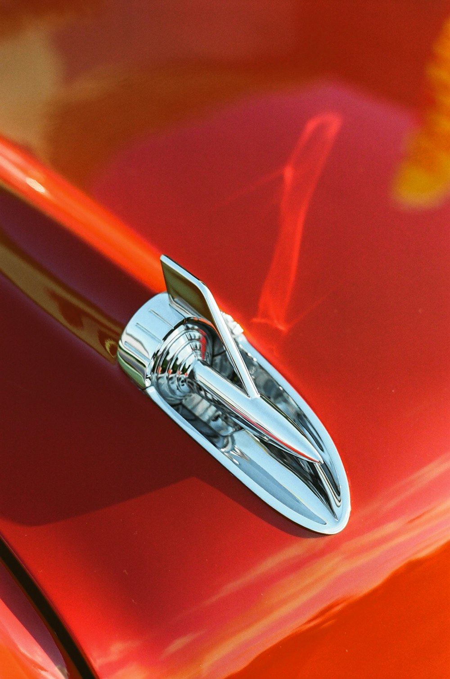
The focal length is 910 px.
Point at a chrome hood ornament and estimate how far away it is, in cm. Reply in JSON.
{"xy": [234, 402], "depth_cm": 68.9}
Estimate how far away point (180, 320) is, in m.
0.696
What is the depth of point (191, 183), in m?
0.798
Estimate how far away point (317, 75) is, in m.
0.872
